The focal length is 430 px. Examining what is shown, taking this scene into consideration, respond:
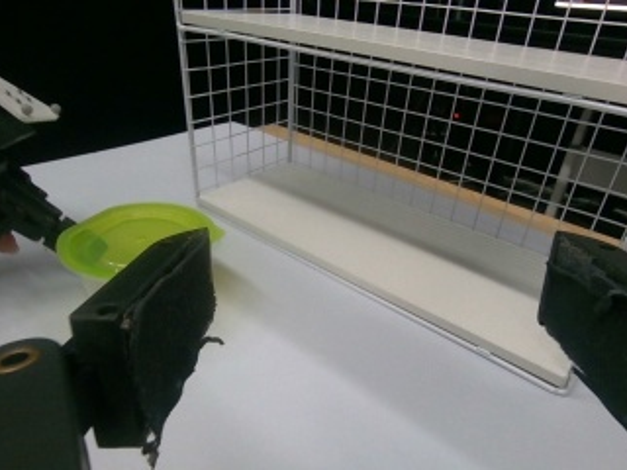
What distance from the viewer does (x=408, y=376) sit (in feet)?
0.964

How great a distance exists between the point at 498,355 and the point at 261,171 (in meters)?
0.394

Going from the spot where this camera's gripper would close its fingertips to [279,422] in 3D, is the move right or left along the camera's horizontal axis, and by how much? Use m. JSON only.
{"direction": "left", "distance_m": 0.035}

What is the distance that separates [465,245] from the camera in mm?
418

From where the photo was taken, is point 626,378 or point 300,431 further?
point 300,431

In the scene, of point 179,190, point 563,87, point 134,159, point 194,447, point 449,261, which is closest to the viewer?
point 563,87

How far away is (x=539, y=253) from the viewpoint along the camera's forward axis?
41.3cm

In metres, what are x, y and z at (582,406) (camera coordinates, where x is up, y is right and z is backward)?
(-0.116, 0.182, -0.276)

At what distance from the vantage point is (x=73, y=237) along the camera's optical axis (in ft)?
1.071

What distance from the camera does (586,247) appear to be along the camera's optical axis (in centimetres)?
8.3

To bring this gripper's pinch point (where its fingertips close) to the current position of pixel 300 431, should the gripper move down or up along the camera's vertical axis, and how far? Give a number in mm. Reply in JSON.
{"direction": "down", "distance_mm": 111}

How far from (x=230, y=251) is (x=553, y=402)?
11.64 inches

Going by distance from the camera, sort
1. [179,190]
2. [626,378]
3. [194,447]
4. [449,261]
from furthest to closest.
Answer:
[179,190], [449,261], [194,447], [626,378]

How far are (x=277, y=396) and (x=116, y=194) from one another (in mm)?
344

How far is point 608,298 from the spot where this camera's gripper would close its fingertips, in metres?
0.055

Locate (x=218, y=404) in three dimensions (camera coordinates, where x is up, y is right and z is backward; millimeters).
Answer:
(-106, -59, -269)

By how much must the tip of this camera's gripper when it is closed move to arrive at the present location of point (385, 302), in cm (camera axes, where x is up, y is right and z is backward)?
(-5.0, 4.6, -24.5)

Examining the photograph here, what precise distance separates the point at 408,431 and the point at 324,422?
0.052 metres

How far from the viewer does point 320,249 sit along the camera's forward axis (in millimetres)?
402

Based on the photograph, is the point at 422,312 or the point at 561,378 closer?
the point at 561,378

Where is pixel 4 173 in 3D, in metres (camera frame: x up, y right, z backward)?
(0.046, -0.231, -0.330)

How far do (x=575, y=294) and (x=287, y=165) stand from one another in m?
0.511

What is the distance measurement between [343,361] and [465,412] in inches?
3.42

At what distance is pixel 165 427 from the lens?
25.4 cm

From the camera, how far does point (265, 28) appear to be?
33.6 cm

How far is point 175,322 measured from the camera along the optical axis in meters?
0.078

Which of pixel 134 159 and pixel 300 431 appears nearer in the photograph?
pixel 300 431
